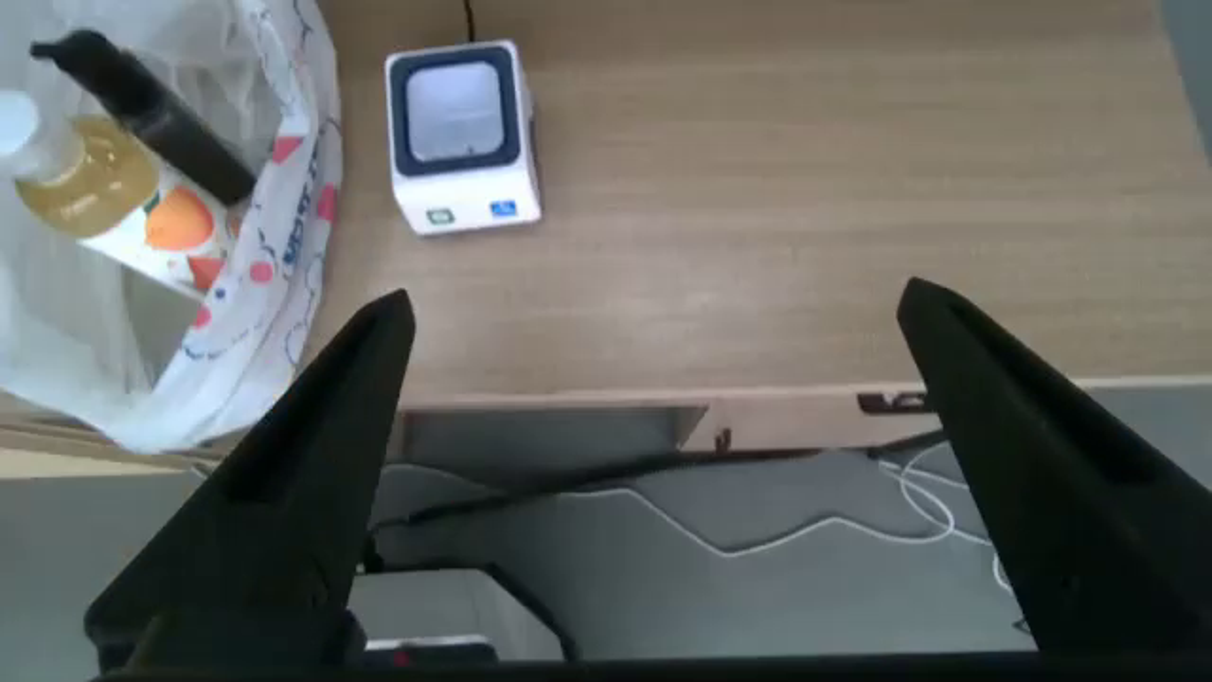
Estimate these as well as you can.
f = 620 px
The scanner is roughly 3.6 inches across.
